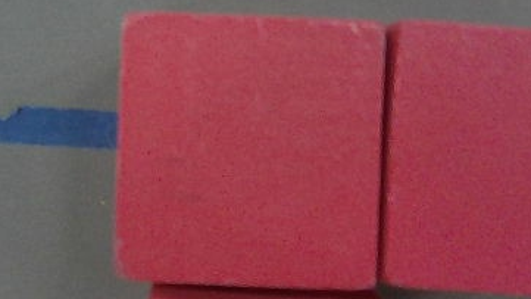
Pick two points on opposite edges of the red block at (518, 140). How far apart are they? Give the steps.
Actual size ≈ 4.9 cm
Edges: (512, 293), (524, 30)
Size in pixels = √((524 − 512)² + (293 − 30)²) = 263 px
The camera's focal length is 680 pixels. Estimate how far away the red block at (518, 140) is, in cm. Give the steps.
Depth = focal length × actual size / size in pixels = 680 × 4.9 / 263 = 12.7 cm
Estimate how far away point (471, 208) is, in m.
0.128
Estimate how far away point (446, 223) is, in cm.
12.8
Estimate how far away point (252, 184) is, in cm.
12.9
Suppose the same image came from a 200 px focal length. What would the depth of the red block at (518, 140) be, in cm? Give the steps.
Depth = focal length × actual size / size in pixels = 200 × 4.9 / 263 = 3.7 cm
